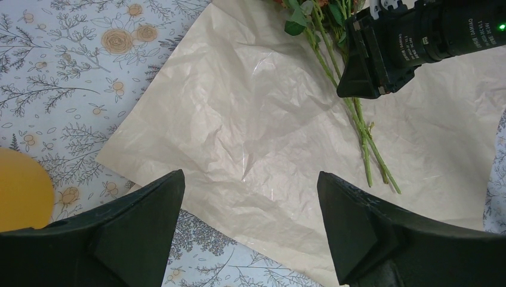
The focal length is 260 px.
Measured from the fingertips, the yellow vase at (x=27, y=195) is 23.8 cm away.
